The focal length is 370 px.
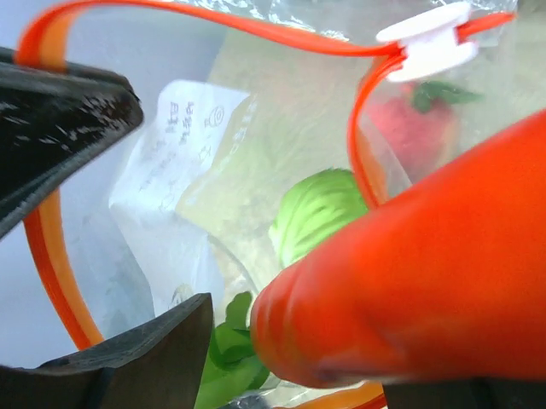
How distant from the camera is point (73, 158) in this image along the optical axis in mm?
110

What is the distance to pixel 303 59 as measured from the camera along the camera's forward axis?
16.11 inches

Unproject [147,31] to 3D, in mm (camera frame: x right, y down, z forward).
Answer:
(-156, -215, 469)

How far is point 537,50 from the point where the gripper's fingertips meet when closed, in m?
0.262

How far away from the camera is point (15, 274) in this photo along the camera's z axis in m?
0.506

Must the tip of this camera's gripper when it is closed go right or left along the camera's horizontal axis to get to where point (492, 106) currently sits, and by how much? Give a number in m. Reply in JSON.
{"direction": "right", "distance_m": 0.161}

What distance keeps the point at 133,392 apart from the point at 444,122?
0.294 meters

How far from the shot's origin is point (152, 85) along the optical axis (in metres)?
0.501

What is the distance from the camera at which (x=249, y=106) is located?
0.457 meters

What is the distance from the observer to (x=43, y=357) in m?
0.586

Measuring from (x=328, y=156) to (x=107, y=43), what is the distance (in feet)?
0.986

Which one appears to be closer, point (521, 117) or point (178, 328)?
point (178, 328)

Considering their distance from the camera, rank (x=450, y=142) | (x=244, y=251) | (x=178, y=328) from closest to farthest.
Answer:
(x=178, y=328) → (x=450, y=142) → (x=244, y=251)

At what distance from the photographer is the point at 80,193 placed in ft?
1.729

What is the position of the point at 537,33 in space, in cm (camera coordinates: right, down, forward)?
(19.2, -12.4, 25.7)

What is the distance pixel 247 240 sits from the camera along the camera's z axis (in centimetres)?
42.4

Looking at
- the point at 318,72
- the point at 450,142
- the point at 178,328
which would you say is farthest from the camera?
the point at 318,72

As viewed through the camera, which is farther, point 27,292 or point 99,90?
point 27,292

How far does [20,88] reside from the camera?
0.094 metres

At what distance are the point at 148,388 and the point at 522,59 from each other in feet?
1.031

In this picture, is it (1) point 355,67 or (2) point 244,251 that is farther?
(2) point 244,251

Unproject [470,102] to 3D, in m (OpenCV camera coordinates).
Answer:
(0.155, -0.080, 0.282)

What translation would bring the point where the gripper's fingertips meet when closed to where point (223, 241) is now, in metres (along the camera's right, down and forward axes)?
(-0.064, 0.007, 0.302)

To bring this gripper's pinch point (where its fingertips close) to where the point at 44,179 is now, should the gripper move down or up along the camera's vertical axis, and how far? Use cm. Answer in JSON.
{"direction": "up", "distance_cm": 4.5}

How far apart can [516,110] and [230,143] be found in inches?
12.29

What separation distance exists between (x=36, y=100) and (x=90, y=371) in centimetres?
7.1

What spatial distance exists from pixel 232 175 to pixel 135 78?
0.180 meters
